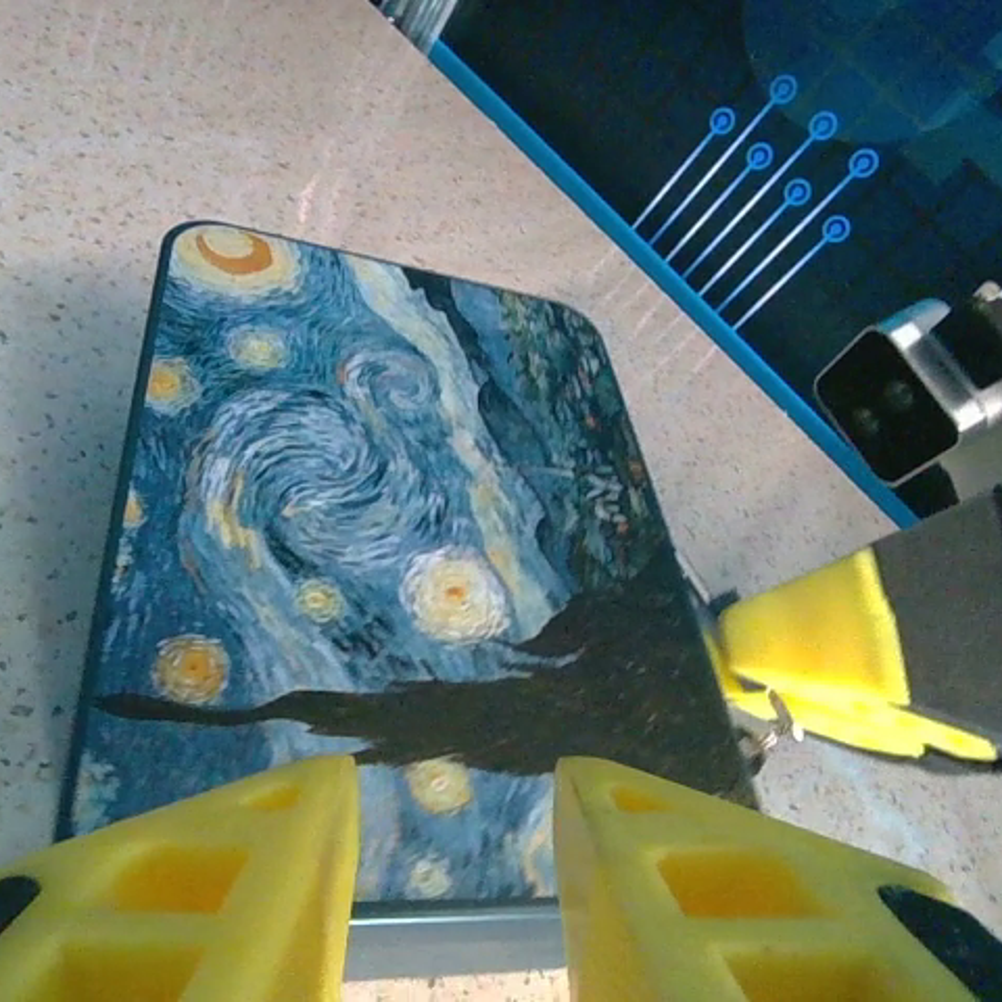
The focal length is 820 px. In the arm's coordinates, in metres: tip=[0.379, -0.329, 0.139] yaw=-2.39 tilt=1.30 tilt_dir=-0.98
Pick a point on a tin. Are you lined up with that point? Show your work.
Tin: pixel (385, 525)
Where the gripper would land if lowered vertically: below the image
Gap right in the image ≈ 0.006 m
Gap up in the image ≈ 0.080 m
Image right, in the arm's axes = (cos(yaw), sin(yaw)) = (cos(-2.39), sin(-2.39)) = (-0.731, -0.683)
Image up, in the arm's axes = (-sin(yaw), cos(yaw)) = (0.683, -0.731)
Move = gap right × image right + gap up × image up = 0.006 × (-0.731, -0.683) + 0.080 × (0.683, -0.731) = (0.050, -0.063) m
Target = tip + move = (0.379, -0.329) + (0.050, -0.063) = (0.429, -0.392) m
Length of the move = √(0.050² + (-0.063)²) = 0.080 m
Lined up (within 0.02 m)? 0.080 ≥ 0.02, so no
